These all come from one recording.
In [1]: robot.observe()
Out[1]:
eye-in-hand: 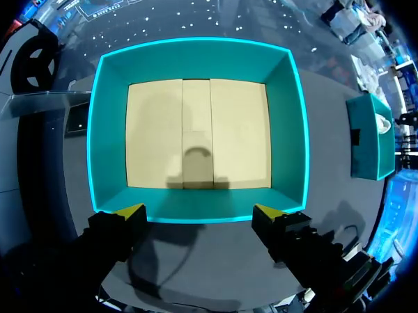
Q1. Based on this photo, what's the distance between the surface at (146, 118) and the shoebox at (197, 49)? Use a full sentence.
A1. The straight-line distance between the surface at (146, 118) and the shoebox at (197, 49) is 0.194 metres.

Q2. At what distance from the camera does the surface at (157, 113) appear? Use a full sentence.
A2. In camera coordinates, the surface at (157, 113) has a depth of 0.322 metres.

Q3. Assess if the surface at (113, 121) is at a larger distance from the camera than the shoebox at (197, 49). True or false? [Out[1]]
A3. True.

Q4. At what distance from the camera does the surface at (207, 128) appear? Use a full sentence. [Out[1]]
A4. The photo places the surface at (207, 128) at a depth of 0.330 metres.

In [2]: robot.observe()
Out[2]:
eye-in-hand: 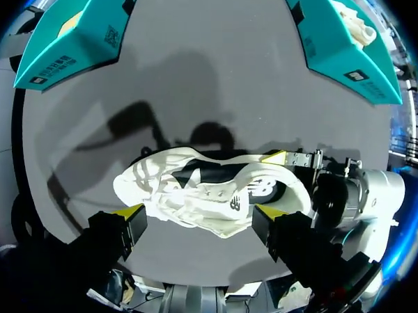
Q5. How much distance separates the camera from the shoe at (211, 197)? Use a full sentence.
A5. The distance between the lens and the shoe at (211, 197) is 0.174 metres.

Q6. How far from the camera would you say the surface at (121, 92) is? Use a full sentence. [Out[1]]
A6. Relative to the camera, the surface at (121, 92) sits at a depth of 0.281 metres.

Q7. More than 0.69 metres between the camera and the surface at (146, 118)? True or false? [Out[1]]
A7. False.

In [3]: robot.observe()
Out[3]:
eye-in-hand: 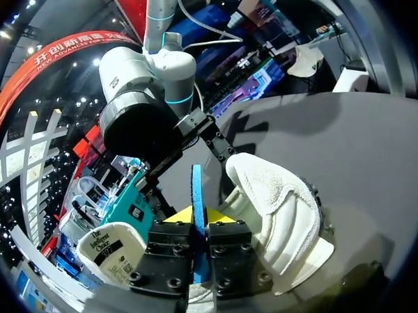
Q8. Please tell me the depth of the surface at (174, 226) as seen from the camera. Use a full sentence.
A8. The distance between the lens and the surface at (174, 226) is 0.083 metres.

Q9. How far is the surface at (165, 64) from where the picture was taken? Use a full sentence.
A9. The photo places the surface at (165, 64) at a depth of 0.249 metres.

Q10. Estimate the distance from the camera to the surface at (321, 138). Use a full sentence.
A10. The photo places the surface at (321, 138) at a depth of 0.185 metres.

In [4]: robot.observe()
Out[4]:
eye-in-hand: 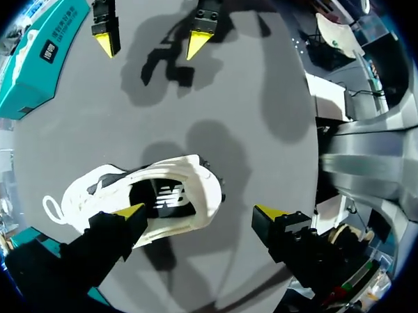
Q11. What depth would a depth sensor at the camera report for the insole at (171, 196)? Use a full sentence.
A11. Relative to the camera, the insole at (171, 196) sits at a depth of 0.191 metres.

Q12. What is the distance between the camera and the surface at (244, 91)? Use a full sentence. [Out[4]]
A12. The z-distance from the camera to the surface at (244, 91) is 0.237 metres.

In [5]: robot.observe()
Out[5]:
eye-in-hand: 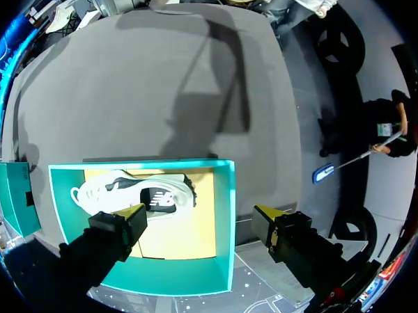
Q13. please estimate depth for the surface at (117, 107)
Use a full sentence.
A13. The photo places the surface at (117, 107) at a depth of 0.318 metres.

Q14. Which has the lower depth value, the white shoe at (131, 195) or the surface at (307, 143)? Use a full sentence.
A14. In the comparison between the white shoe at (131, 195) and the surface at (307, 143), the closer to the camera is the white shoe at (131, 195).

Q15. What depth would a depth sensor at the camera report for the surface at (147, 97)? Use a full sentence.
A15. The surface at (147, 97) sits 0.330 metres from the camera.

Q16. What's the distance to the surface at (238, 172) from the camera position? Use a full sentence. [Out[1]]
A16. The surface at (238, 172) appears at a camera distance of 0.337 metres.

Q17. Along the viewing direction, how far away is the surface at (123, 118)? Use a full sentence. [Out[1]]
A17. The distance from the camera to the surface at (123, 118) is 0.304 metres.

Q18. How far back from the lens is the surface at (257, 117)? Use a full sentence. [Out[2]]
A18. Along the camera's viewing axis, the surface at (257, 117) is 0.239 metres out.

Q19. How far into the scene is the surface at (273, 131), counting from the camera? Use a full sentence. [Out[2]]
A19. Measured from the camera, the surface at (273, 131) is 0.244 metres away.

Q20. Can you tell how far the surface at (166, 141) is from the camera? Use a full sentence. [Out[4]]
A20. Relative to the camera, the surface at (166, 141) sits at a depth of 0.226 metres.

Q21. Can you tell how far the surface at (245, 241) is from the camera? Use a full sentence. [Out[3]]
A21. The surface at (245, 241) appears at a camera distance of 0.074 metres.

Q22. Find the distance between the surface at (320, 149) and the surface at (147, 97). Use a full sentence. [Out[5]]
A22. The distance of the surface at (320, 149) from the surface at (147, 97) is about 1.777 metres.

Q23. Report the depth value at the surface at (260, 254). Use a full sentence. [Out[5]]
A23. The range from the camera to the surface at (260, 254) is 0.298 metres.

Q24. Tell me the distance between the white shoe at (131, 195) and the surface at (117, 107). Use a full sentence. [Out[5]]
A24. The actual distance between the white shoe at (131, 195) and the surface at (117, 107) is close to 0.239 metres.

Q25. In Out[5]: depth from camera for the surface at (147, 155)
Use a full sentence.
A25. The photo places the surface at (147, 155) at a depth of 0.333 metres.

